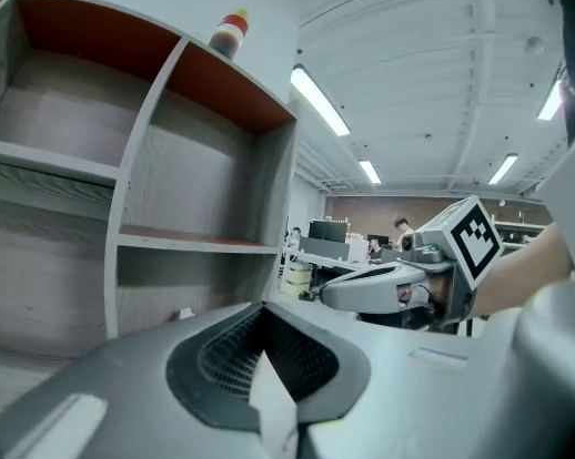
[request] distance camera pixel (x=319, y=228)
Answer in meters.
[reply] roughly 2.581 m
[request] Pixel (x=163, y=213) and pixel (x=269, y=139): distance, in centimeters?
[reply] roughly 28.1 cm
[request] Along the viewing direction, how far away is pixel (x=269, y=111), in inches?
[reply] roughly 11.6 in
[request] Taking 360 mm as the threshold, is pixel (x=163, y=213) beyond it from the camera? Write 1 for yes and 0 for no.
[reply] 0
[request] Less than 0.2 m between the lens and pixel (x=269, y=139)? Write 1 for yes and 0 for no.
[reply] 0
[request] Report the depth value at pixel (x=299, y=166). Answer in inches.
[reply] roughly 159.3 in
